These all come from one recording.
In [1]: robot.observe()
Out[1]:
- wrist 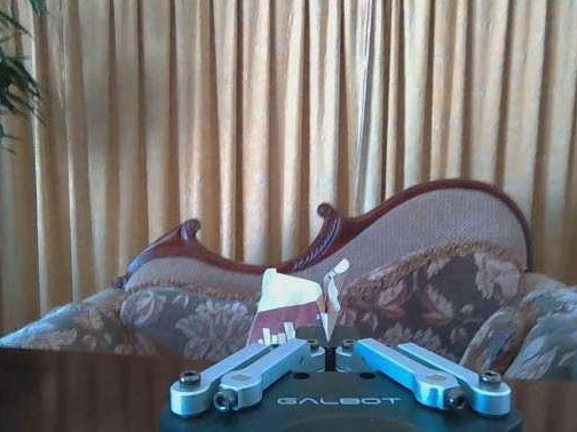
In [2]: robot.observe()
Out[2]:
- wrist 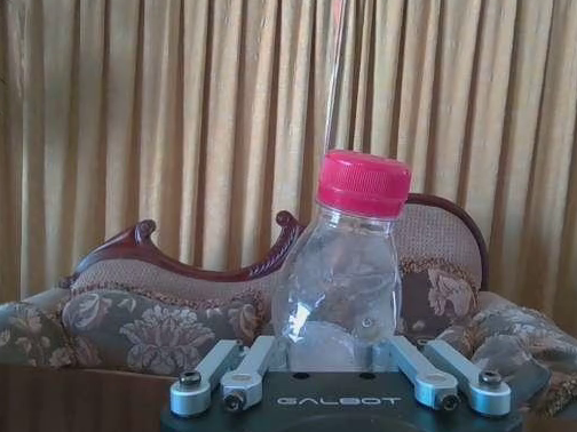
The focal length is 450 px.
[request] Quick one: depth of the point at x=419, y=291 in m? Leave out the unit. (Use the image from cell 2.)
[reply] 1.47
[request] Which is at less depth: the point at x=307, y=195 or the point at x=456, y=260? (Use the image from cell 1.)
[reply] point at x=456, y=260
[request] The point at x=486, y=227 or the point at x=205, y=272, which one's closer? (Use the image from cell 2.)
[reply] point at x=205, y=272
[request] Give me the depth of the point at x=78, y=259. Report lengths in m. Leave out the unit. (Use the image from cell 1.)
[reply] 2.53
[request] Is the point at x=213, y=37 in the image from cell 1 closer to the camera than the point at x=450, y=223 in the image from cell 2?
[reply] No.
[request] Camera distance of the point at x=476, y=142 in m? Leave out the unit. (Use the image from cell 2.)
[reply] 2.26
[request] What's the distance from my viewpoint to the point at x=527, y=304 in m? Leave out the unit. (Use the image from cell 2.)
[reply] 2.26
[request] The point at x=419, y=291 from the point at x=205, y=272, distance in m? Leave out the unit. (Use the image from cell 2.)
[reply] 0.86
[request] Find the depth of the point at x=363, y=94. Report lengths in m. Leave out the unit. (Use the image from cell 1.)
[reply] 2.27
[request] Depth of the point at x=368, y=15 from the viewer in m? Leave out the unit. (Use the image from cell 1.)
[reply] 2.25
